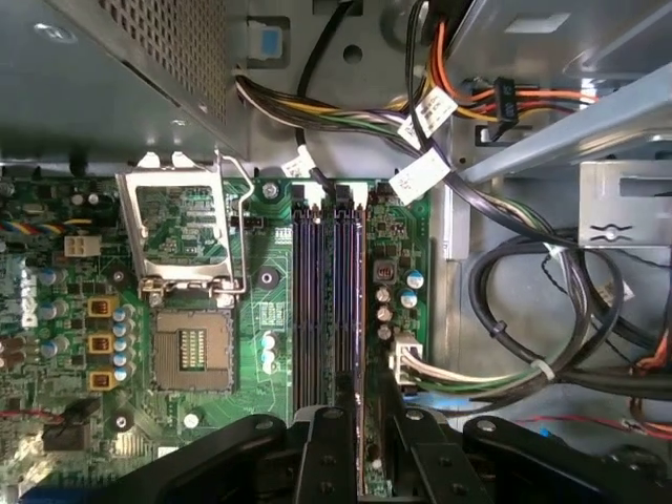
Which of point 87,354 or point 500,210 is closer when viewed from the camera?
point 500,210

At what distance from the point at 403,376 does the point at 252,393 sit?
0.255ft

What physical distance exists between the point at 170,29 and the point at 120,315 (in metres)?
0.139

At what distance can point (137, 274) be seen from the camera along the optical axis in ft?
0.648

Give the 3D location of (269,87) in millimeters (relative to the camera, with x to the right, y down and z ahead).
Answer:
(-34, -86, 212)

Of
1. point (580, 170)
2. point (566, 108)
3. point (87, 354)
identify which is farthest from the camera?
point (87, 354)

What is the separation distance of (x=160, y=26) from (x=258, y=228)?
102 millimetres

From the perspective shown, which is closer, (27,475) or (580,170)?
(580,170)

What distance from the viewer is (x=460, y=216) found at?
21.1cm

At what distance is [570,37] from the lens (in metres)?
0.155

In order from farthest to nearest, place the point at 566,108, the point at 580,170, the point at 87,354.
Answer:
the point at 87,354
the point at 566,108
the point at 580,170

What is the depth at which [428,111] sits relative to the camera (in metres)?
0.175

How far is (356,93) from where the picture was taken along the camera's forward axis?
0.212 meters

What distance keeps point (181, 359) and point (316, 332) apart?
7.1 cm

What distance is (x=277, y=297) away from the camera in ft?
0.683

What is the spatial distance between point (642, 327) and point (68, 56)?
26.0 cm

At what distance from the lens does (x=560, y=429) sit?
0.715 feet

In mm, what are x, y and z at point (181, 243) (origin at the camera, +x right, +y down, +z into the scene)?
(-78, -7, 207)

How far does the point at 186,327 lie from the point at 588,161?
193 millimetres

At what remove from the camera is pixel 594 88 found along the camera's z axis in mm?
201

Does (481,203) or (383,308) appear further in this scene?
(383,308)

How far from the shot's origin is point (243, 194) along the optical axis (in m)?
0.203

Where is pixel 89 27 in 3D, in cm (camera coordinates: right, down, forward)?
(-4.6, -4.3, 7.7)
